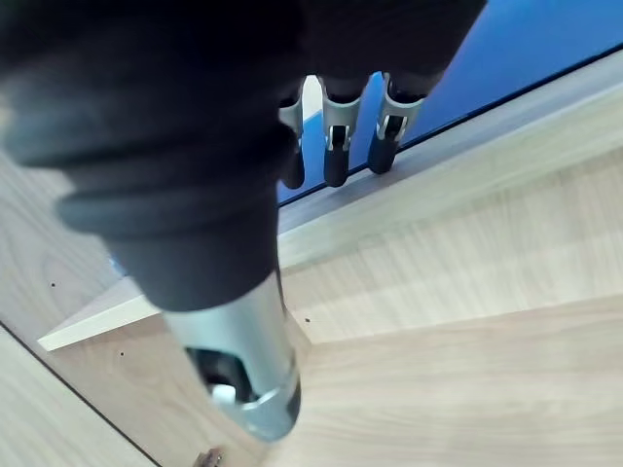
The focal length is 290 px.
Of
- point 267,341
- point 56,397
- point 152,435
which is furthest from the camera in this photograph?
point 152,435

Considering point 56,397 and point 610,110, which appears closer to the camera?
point 610,110

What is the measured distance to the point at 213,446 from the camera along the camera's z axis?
0.457 m

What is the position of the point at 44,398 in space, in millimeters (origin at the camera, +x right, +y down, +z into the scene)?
(-296, 175, 333)

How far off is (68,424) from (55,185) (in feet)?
1.016

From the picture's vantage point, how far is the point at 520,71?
15.8cm

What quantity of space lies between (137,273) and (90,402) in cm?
42.2

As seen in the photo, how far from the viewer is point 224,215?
0.179 ft

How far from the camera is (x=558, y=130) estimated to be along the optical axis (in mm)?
107

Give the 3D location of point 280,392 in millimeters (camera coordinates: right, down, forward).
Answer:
(-6, 38, 77)

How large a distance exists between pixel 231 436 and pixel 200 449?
5.6 centimetres

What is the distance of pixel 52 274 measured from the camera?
14.68 inches

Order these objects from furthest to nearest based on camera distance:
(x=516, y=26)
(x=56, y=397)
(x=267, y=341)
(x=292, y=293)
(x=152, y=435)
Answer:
1. (x=292, y=293)
2. (x=152, y=435)
3. (x=56, y=397)
4. (x=516, y=26)
5. (x=267, y=341)

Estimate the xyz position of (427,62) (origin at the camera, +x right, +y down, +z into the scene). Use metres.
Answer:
(0.026, -0.038, 0.061)

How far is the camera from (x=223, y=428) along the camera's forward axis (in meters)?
0.478

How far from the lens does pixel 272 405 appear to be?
76mm

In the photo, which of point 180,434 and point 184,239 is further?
point 180,434

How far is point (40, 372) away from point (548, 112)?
49.7cm

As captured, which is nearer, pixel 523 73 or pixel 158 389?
pixel 523 73

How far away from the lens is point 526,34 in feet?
0.503

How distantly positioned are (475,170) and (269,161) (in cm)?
10.4

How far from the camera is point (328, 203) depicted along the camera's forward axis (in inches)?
6.43
